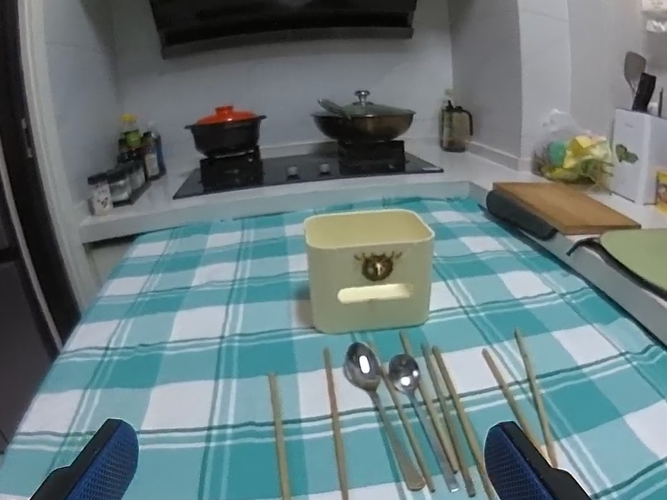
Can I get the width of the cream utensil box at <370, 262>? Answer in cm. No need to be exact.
15 centimetres
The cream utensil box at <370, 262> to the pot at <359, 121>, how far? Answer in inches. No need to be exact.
29 inches
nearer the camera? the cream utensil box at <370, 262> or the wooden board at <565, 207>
The cream utensil box
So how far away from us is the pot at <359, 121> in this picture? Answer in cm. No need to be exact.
107 centimetres
